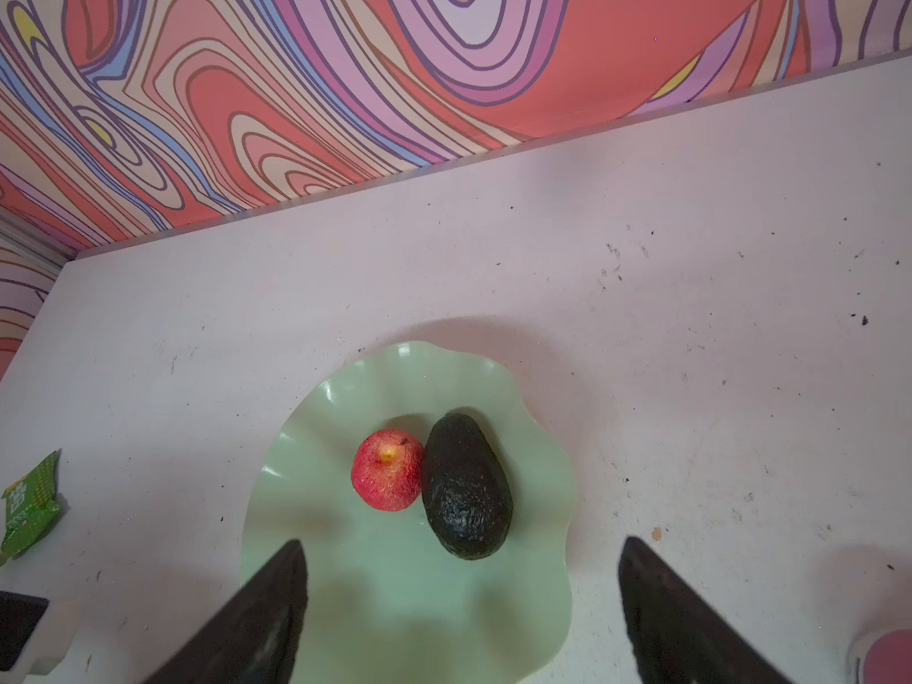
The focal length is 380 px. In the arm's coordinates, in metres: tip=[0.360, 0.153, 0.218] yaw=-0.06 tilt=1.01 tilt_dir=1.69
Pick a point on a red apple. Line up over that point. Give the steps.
Red apple: pixel (389, 459)
Spot straight below the gripper: (529, 565)
Error right in the picture ≈ -0.093 m
Error up in the picture ≈ 0.064 m
Picture right, in the arm's axes = (cos(yaw), sin(yaw)) = (cos(-0.06), sin(-0.06)) = (0.998, -0.060)
Picture up, in the arm's axes = (-sin(yaw), cos(yaw)) = (0.060, 0.998)
Move = error right × picture right + error up × picture up = -0.093 × (0.998, -0.060) + 0.064 × (0.060, 0.998) = (-0.089, 0.069) m
Target = tip + move = (0.360, 0.153) + (-0.089, 0.069) = (0.271, 0.222) m
Distance to move = √((-0.089)² + 0.069²) = 0.113 m
Already lined up (within 0.02 m)? 0.113 ≥ 0.02, so no
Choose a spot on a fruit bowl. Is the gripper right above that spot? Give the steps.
Fruit bowl: pixel (415, 616)
Spot straight below the gripper: (529, 565)
Error right in the picture ≈ -0.085 m
Error up in the picture ≈ -0.028 m
Picture right, in the arm's axes = (cos(yaw), sin(yaw)) = (cos(-0.06), sin(-0.06)) = (0.998, -0.060)
Picture up, in the arm's axes = (-sin(yaw), cos(yaw)) = (0.060, 0.998)
Move = error right × picture right + error up × picture up = -0.085 × (0.998, -0.060) + (-0.028) × (0.060, 0.998) = (-0.087, -0.023) m
Target = tip + move = (0.360, 0.153) + (-0.087, -0.023) = (0.273, 0.130) m
Distance to move = √((-0.087)² + (-0.023)²) = 0.090 m
Lined up (within 0.02 m)? 0.090 ≥ 0.02, so no
